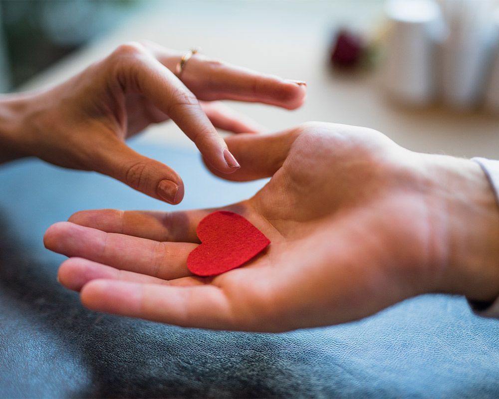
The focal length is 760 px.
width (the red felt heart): 3.3 cm
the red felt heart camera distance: 32.4 cm
